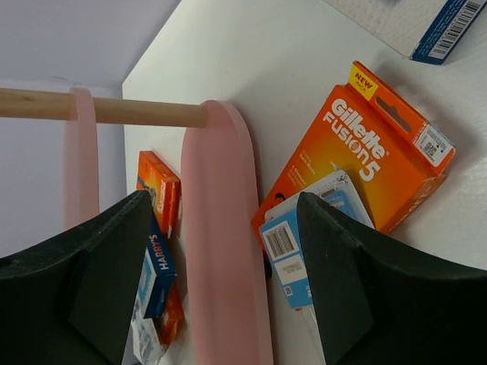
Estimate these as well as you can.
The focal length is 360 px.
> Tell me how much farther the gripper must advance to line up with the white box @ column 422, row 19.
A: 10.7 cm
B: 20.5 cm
A: 10.7 cm
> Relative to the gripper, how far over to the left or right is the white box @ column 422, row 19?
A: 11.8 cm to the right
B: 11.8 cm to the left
A: 11.8 cm to the right
